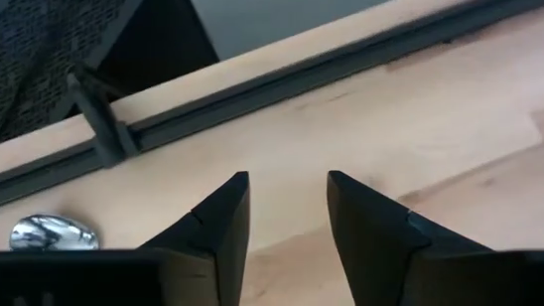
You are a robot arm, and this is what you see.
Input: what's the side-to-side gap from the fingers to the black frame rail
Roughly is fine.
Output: 106mm to the left.
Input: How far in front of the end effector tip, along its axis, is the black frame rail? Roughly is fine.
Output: 112mm.
